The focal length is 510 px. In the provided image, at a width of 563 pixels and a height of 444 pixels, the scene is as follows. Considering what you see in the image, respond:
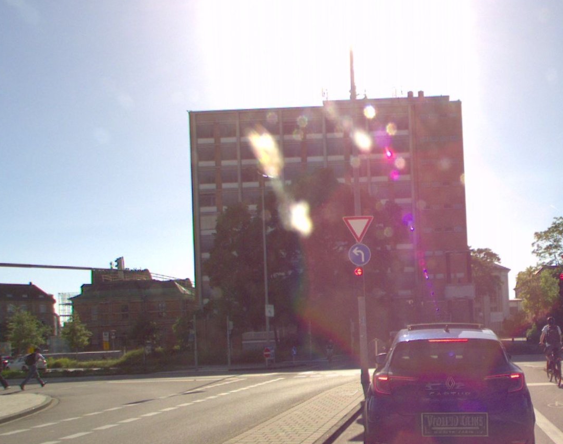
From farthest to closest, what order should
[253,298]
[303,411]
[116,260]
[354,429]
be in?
[253,298] > [116,260] > [303,411] > [354,429]

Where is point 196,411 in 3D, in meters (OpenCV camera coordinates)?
(-1.74, 3.95, 11.21)

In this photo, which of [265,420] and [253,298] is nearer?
[265,420]

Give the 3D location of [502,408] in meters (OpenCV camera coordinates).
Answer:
(2.06, 1.72, 4.34)

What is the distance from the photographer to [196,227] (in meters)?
88.4

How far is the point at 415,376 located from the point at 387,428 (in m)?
0.57

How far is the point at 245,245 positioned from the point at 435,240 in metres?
35.4

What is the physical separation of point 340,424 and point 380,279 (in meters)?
48.2

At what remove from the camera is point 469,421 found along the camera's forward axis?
14.5 feet

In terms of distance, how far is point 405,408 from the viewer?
15.2 feet

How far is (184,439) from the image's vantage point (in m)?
7.92

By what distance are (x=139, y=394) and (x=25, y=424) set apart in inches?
214

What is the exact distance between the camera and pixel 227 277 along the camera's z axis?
55172mm

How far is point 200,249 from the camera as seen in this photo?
8787cm

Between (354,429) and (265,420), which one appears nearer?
(354,429)

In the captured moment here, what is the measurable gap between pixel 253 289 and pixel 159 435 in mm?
44339

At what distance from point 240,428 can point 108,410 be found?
5.89 m

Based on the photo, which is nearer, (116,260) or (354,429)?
(354,429)

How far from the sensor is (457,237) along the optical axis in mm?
76549

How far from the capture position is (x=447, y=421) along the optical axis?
435 centimetres

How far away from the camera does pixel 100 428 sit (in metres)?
10.2

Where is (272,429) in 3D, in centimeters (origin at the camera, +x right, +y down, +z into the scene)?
(-16, 294, 736)

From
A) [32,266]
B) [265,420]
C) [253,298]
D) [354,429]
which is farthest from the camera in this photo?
[253,298]
